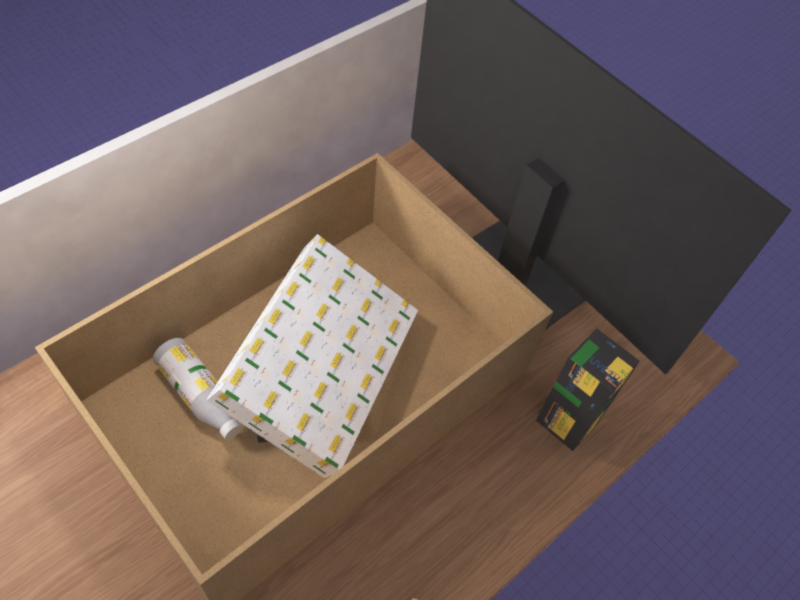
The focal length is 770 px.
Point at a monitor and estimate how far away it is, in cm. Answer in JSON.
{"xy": [584, 177], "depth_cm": 108.3}
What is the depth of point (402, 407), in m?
1.202
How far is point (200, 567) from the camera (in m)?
1.046
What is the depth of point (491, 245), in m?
1.387
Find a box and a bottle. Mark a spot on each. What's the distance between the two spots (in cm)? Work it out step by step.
Box: at (316, 358), depth ≈ 110.8 cm
Bottle: at (193, 384), depth ≈ 113.7 cm
Gap across the image ≈ 19.0 cm
Depth gap = 113.7 - 110.8 = 2.9 cm
Straight-line distance = √(gap across the image² + depth gap²) = √(19.0² + 2.9²) = 19.2 cm
